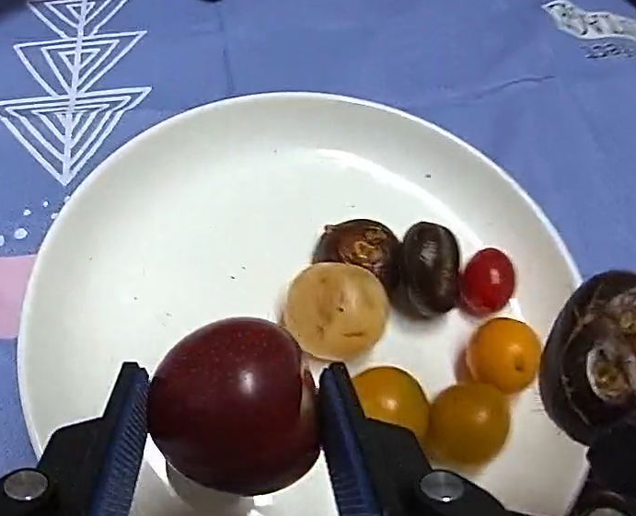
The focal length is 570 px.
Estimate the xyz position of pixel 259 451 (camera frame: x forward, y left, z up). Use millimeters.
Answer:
(109, 11, -39)

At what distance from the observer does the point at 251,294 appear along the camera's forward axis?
10.02 inches

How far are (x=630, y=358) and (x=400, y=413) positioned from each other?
11.4 centimetres

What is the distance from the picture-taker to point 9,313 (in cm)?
23.2

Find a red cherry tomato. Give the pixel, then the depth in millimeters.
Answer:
(489,280), 254 millimeters

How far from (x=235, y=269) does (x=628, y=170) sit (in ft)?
0.914

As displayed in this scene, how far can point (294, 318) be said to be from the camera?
227 mm

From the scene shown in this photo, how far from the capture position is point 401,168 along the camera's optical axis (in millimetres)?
297

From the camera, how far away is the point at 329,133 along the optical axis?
29.2cm

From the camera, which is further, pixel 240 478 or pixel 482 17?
pixel 482 17

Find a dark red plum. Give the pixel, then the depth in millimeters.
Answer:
(231, 418), 106 millimeters

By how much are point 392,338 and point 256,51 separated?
210mm

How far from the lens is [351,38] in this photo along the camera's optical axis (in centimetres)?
37.2

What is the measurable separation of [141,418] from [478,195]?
0.228 meters

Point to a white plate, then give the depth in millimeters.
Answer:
[203,206], 268 millimeters

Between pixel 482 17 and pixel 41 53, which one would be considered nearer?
pixel 41 53

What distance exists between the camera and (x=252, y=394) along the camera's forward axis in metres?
0.108

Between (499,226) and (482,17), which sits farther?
(482,17)

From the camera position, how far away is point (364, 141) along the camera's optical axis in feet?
0.966

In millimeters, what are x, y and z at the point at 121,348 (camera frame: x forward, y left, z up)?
(226, 82, -39)
